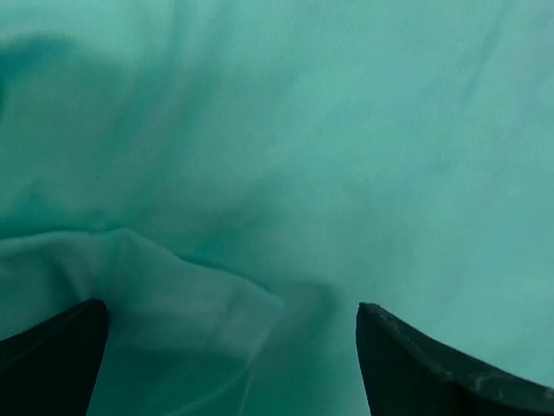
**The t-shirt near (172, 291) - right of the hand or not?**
No.

